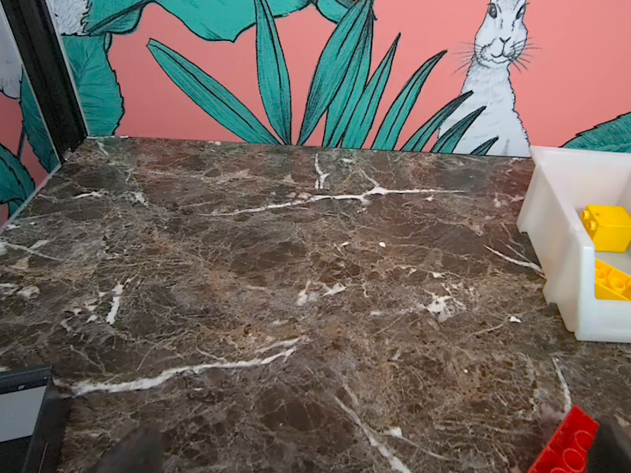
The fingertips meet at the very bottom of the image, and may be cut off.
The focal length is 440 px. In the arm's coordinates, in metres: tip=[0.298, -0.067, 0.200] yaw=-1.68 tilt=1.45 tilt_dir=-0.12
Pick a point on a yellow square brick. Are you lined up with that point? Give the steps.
Yellow square brick: pixel (611, 226)
Going straight down, the gripper lands: below the picture
Gap right in the picture: about 0.252 m
Gap up in the picture: about 0.292 m
Picture right, in the arm's axes = (cos(yaw), sin(yaw)) = (cos(-1.68), sin(-1.68)) = (-0.109, -0.994)
Picture up, in the arm's axes = (-sin(yaw), cos(yaw)) = (0.994, -0.109)
Move = gap right * picture right + gap up * picture up = 0.252 * (-0.109, -0.994) + 0.292 * (0.994, -0.109) = (0.263, -0.282) m
Goal = tip + move = (0.298, -0.067) + (0.263, -0.282) = (0.561, -0.349) m
Length of the move = sqrt(0.263^2 + (-0.282)^2) = 0.386 m
Lined up (within 0.02 m)? 0.386 >= 0.02, so no
